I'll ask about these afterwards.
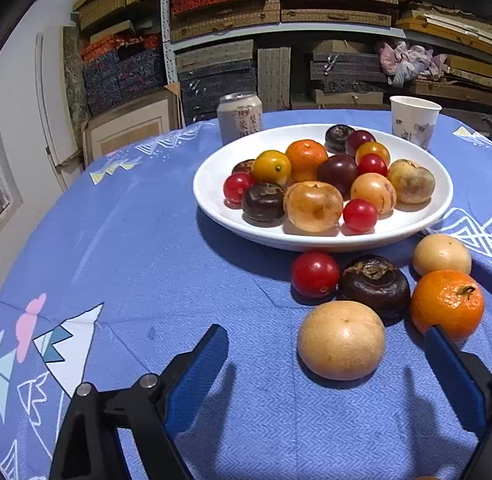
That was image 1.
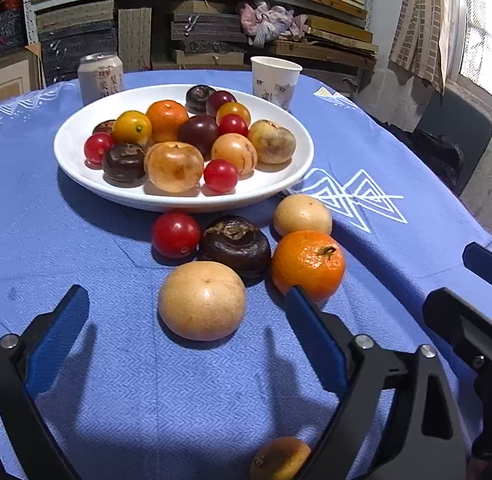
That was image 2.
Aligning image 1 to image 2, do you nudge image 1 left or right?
Left

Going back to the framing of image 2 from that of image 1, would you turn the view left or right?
Right

